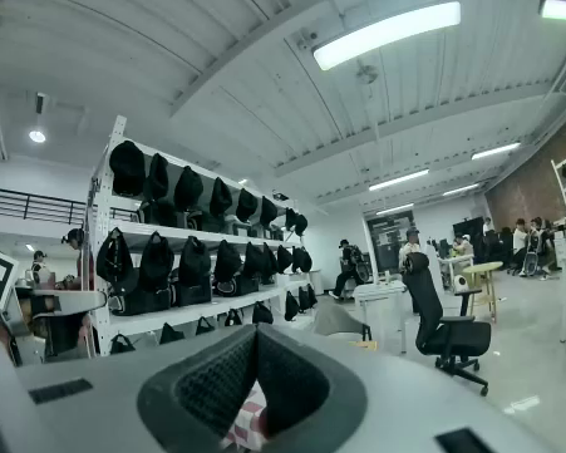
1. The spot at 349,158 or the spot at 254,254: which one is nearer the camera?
the spot at 254,254
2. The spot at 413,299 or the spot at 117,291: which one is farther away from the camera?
the spot at 413,299
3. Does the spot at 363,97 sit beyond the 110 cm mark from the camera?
yes
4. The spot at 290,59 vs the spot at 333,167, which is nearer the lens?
the spot at 290,59
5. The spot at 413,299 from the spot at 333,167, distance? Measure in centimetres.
272 cm
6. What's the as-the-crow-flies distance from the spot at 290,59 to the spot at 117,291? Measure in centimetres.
202 cm
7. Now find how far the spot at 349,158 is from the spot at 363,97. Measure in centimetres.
134 cm
